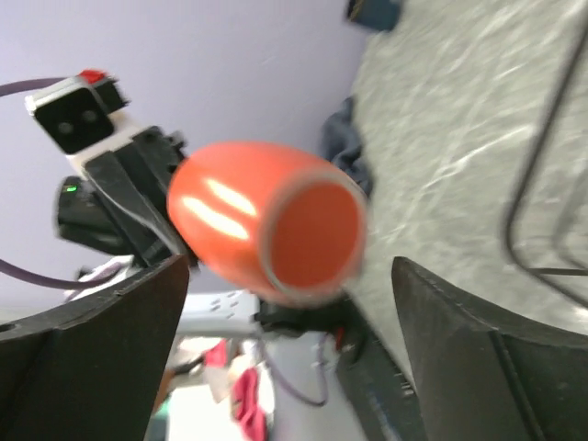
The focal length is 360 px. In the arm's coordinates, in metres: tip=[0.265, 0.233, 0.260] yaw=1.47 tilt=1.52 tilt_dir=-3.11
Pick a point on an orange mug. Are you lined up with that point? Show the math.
Orange mug: at (266, 211)
Where the gripper would land, going straight down: (288, 263)
Offset right in the image ≈ 0.018 m (measured in the arm's xy plane; from this camera angle, the point appears left of the landing spot)
Offset up in the image ≈ 0.011 m
Image right, in the arm's axes = (cos(yaw), sin(yaw)) = (cos(1.47), sin(1.47)) = (0.101, 0.995)
Image up, in the arm's axes = (-sin(yaw), cos(yaw)) = (-0.995, 0.101)
Move = offset right × image right + offset up × image up = 0.018 × (0.101, 0.995) + 0.011 × (-0.995, 0.101) = (-0.009, 0.019) m
Goal = tip + move = (0.265, 0.233) + (-0.009, 0.019) = (0.256, 0.252) m
Length of the move = √((-0.009)² + 0.019²) = 0.021 m
Lined up (within 0.02 m)? 0.021 ≥ 0.02, so no
